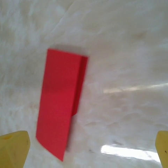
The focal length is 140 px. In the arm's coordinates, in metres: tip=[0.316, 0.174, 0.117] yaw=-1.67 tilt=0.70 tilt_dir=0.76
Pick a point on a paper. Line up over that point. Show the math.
Paper: pixel (58, 105)
Spot straight below the gripper: (135, 111)
Error right in the picture ≈ -0.119 m
Error up in the picture ≈ 0.000 m
Picture right, in the arm's axes = (cos(yaw), sin(yaw)) = (cos(-1.67), sin(-1.67)) = (-0.099, -0.995)
Picture up, in the arm's axes = (-sin(yaw), cos(yaw)) = (0.995, -0.099)
Move = error right × picture right + error up × picture up = -0.119 × (-0.099, -0.995) + 0.000 × (0.995, -0.099) = (0.012, 0.118) m
New position = tip + move = (0.316, 0.174) + (0.012, 0.118) = (0.328, 0.292) m
Length of the move = √(0.012² + 0.118²) = 0.119 m
Already lined up (within 0.02 m)? 0.119 ≥ 0.02, so no
